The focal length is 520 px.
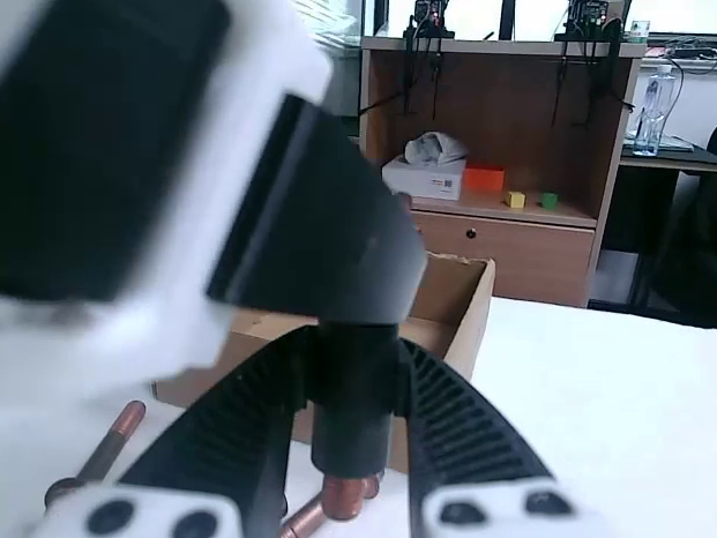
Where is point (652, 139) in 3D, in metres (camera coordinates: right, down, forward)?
(0.842, -0.372, 1.473)

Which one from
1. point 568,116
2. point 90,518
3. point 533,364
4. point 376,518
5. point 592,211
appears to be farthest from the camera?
point 568,116

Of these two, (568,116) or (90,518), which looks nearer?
(90,518)

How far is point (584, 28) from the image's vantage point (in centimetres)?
102.9

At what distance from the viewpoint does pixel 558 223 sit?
1.131 m

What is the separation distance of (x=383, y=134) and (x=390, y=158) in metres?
0.096

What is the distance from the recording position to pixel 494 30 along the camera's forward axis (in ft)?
4.486

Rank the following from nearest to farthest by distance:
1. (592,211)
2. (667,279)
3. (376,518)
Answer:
(376,518) → (592,211) → (667,279)

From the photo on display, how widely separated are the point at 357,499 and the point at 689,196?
80.33 inches

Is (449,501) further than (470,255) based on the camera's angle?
No

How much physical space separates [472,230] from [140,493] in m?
1.151

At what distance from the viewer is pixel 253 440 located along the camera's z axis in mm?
93

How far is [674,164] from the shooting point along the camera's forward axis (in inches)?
54.94

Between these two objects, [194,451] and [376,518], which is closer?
[194,451]

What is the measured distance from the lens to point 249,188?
6.5 centimetres

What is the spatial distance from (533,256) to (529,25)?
2.241 feet

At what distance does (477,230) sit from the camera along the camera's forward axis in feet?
3.871

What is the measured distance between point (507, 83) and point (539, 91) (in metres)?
0.085

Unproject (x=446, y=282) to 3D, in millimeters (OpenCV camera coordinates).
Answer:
(62, 9, 365)

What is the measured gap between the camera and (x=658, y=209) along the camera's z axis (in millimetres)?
1834

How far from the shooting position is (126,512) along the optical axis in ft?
0.240

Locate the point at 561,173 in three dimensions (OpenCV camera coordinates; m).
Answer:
(0.542, -0.254, 1.377)

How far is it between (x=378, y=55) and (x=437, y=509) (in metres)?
1.264
